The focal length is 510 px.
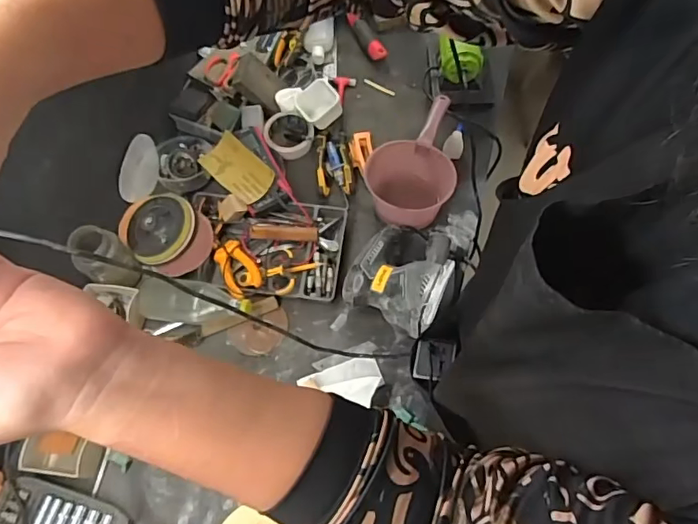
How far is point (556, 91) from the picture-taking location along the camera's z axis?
1.091 feet

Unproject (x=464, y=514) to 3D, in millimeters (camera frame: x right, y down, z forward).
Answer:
(70, 153, 310)

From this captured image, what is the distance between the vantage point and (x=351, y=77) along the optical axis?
1.017 m

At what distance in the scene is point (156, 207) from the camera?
2.785 ft

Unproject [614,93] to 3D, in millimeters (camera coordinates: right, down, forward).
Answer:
(139, -88, 268)

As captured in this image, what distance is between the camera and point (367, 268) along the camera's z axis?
31.01 inches

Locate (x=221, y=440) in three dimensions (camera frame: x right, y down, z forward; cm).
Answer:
(-7.5, 10.5, 30.0)

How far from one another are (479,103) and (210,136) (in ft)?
1.695

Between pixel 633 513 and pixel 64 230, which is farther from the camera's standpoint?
pixel 64 230

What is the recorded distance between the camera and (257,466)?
30.4 cm

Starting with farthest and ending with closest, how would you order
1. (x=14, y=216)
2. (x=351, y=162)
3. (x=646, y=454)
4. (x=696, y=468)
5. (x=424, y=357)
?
(x=351, y=162), (x=14, y=216), (x=424, y=357), (x=646, y=454), (x=696, y=468)

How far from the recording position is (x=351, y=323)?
836 millimetres

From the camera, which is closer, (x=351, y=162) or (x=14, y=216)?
(x=14, y=216)

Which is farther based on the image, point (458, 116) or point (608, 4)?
point (458, 116)

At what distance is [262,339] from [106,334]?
0.530m

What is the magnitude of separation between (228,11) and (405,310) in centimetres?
51.7

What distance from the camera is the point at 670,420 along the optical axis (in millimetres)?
216

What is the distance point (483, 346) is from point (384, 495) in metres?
0.134

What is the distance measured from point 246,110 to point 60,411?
0.786 m

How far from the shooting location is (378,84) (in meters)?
1.020

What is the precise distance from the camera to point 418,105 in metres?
1.014

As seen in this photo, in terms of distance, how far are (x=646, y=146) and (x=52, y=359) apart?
33.0 cm

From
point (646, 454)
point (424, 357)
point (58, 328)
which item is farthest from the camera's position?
point (424, 357)
